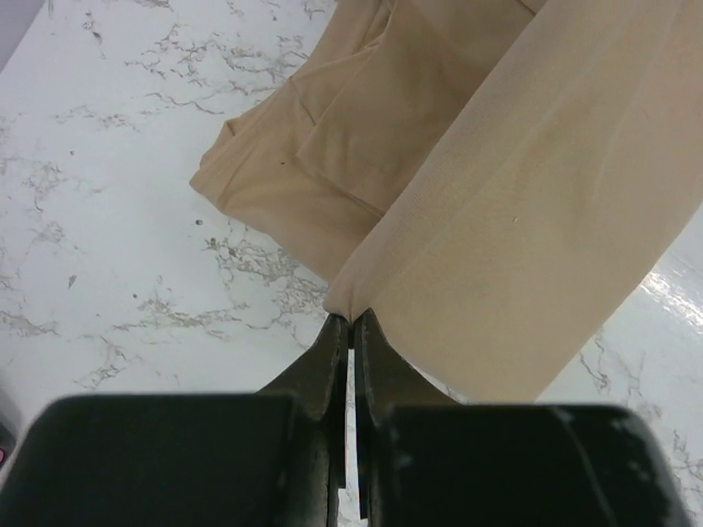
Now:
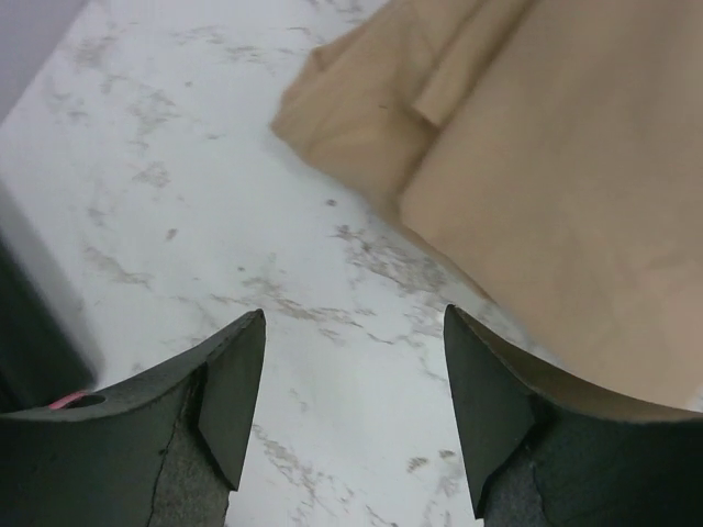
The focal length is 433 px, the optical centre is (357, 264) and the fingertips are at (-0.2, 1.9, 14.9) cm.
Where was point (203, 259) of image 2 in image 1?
[102, 296]
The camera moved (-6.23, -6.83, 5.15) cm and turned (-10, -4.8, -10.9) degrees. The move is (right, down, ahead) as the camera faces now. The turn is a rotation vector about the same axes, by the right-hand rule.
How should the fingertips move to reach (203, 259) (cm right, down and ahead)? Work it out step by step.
Match in image 1: (102, 296)
Lens distortion: small
With the camera's turn undone = (102, 296) rotated by (10, 4.8, 10.9) degrees = (152, 177)
Disparity in y = 177 - 259 = -82 px
Pixels from centre = 177 - 264 = -87 px
Depth = (focal length * move down - pixels from centre * move ahead) / disparity = (433 * (-6.83) - (-87) * 5.15) / (-82) = (-2957.39 - (-448.05)) / (-82) = -2509.34 / (-82) = 30.6 cm
Right of the camera = (x - centre x) * depth / focal length = (203 - 357) * 30.6 / 433 = -10.9 cm
Down from the camera = (y - centre y) * depth / focal length = (259 - 264) * 30.6 / 433 = -0.4 cm
Offset = (right, down, depth) - fingertips = (-10.9, -0.4, 30.6) - (-0.2, 1.9, 14.9) = (-10.7, -2.3, 15.7) cm
Between the fingers? no
